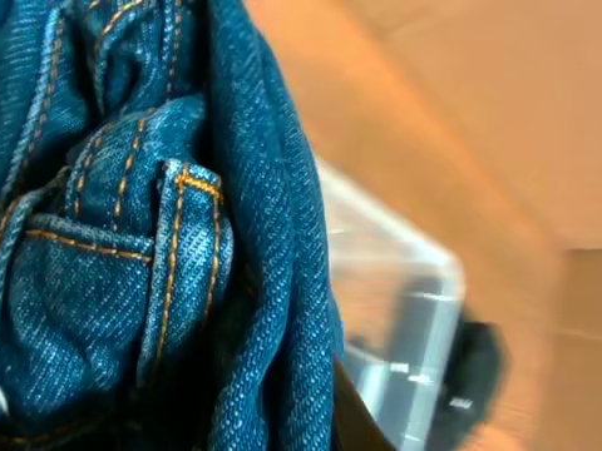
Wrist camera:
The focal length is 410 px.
What's the distance to the spot at (257, 19) from the camera position? Roughly is fine. about 39 centimeters
Give me the range from the camera to the spot at (203, 419). Roughly is fine. about 6 centimeters
Tell me the distance from the viewpoint to the spot at (519, 82). Roughly is fine. about 51 centimeters
Which sits closer to the camera, the spot at (467, 58) or the spot at (578, 143), in this frame? the spot at (467, 58)
Would the spot at (470, 202) be farther from the viewpoint than the spot at (386, 197)? (yes/no) yes
What's the distance between the spot at (203, 419) and the spot at (386, 197)? Roughly is fine. about 49 centimeters
So how far is the spot at (578, 143) from the spot at (519, 82)? Roughly is fine. about 16 centimeters
How far do you reckon the spot at (257, 19) is from the spot at (470, 202)? Roughly is fine. about 45 centimeters
